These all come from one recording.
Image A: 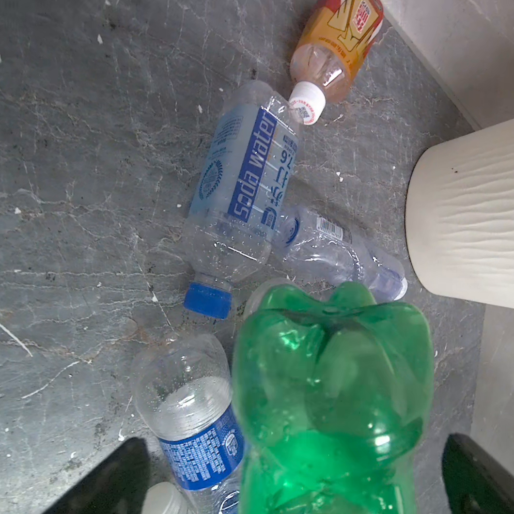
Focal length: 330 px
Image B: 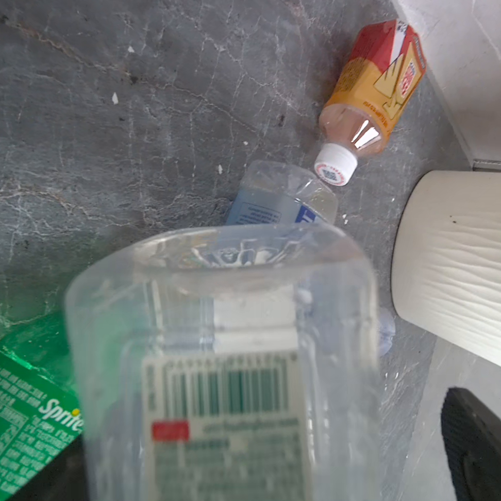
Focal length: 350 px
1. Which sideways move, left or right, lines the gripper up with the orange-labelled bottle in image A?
Right
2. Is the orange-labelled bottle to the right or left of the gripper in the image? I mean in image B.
Right
